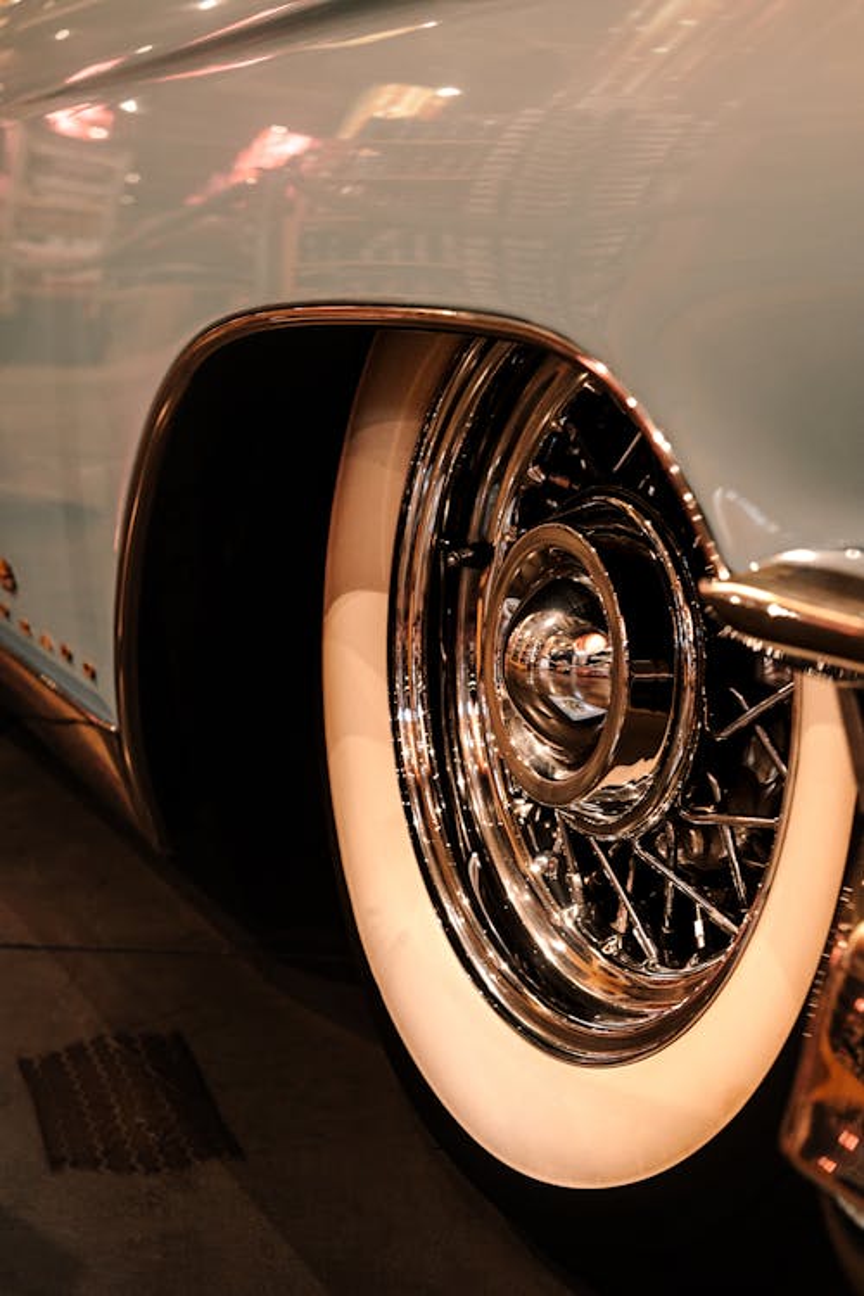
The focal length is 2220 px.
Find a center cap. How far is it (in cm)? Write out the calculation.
Location: (591, 666)
Endpoints: (581, 507), (602, 832)
Apparent size = √((602 - 581)² + (832 - 507)²) = 326 px
Actual size ≈ 18.0 cm
Distance from the camera = focal length · actual size / apparent size = 2220 · 18.0 / 326 = 122.6 cm
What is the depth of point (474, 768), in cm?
139.7
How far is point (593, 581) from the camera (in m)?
1.219
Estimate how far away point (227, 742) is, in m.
1.390
